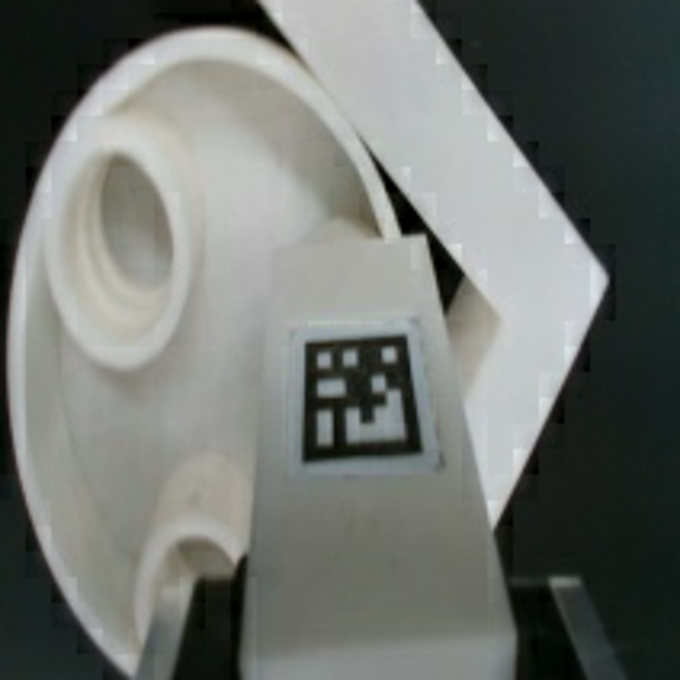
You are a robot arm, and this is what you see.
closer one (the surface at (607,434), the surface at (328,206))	The surface at (328,206)
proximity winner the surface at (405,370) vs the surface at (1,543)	The surface at (405,370)
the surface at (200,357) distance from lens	14.9 centimetres
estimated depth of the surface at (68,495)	14.0 centimetres
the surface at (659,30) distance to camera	14.8 centimetres
